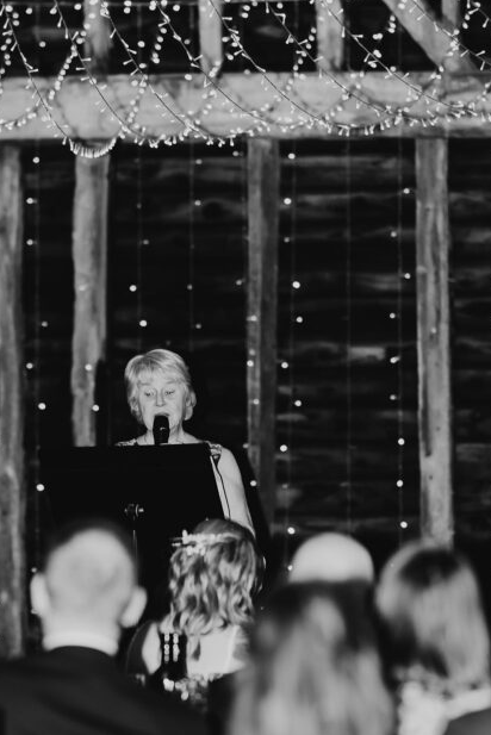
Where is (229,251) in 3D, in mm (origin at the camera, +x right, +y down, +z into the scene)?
(-72, -520, 13879)

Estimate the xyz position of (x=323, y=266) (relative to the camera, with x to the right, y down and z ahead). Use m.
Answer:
(0.35, -0.45, 13.84)

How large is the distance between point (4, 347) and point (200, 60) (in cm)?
156

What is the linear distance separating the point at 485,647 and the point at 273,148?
8.41 m

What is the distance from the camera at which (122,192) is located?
14.0 meters

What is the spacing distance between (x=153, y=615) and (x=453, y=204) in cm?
400

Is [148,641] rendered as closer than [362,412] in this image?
Yes

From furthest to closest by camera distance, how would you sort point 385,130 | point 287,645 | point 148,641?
point 385,130 > point 148,641 > point 287,645

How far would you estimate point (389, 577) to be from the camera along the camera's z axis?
547 centimetres

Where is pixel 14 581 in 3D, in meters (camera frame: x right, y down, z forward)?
(-1.02, 0.95, 13.63)

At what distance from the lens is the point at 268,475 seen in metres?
13.6

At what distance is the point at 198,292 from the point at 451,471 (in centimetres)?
142

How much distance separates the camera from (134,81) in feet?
44.4

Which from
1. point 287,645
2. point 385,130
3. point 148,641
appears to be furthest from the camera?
point 385,130

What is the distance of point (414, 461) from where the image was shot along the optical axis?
13713 millimetres

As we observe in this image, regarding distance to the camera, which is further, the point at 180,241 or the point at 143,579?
the point at 180,241

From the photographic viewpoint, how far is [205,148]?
13871 mm

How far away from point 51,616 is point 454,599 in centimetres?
71

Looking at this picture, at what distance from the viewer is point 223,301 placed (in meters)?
13.9

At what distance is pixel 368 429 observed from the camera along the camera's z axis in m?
13.8

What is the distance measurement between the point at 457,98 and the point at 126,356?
193 cm

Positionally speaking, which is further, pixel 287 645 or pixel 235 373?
pixel 235 373

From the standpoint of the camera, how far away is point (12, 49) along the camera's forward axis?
13946 millimetres
